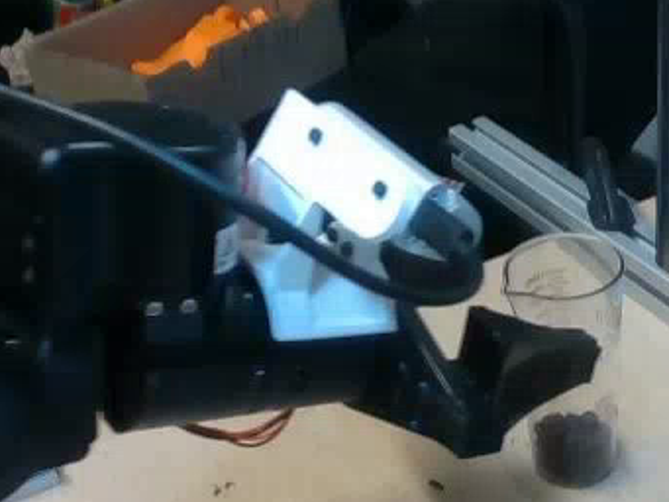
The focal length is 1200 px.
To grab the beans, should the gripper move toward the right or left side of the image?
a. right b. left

a. right

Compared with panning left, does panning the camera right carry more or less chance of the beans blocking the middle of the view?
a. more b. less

a. more

